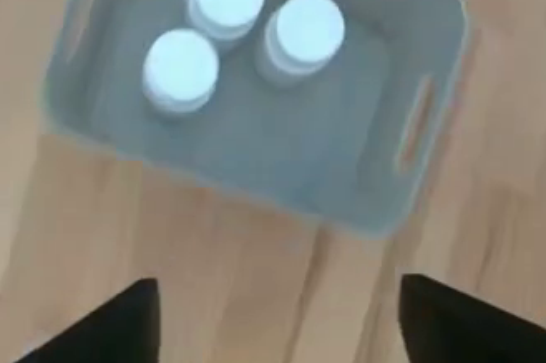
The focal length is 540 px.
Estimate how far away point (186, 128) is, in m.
0.34
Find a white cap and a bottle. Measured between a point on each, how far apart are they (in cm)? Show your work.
White cap: at (180, 72), depth ≈ 26.8 cm
Bottle: at (301, 42), depth ≈ 27.6 cm
Gap in the image plane ≈ 6.4 cm
Depth gap = 27.6 - 26.8 = 0.8 cm
Distance = √(gap in the image plane² + depth gap²) = √(6.4² + 0.8²) = 6.4 cm
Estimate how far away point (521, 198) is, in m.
0.37
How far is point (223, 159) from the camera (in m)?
0.35
